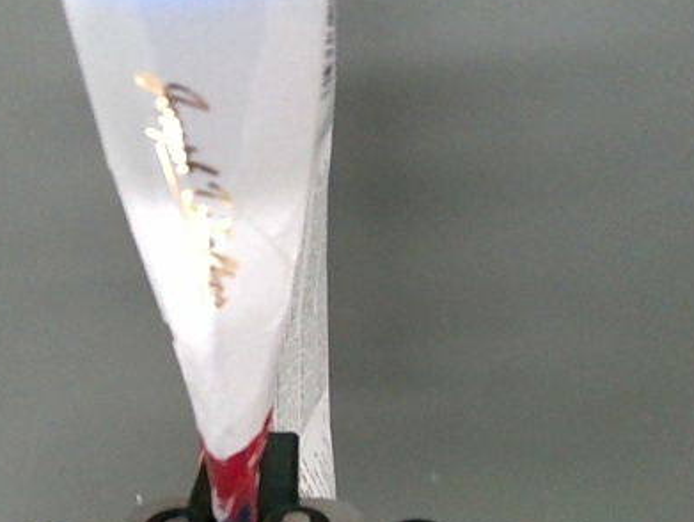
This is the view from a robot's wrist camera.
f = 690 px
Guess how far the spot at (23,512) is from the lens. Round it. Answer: Estimated at 47 cm.
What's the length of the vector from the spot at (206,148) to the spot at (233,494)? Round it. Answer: I get 6 cm.
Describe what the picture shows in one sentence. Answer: A white package with shiny gold lettering and a red end is held in a dark gripper above a plain grey surface.
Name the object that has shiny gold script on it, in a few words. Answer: a product package
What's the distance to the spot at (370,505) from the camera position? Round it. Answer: 48 cm from the camera.
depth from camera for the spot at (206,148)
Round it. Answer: It's 10 cm away.
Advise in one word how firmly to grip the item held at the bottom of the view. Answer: Gently
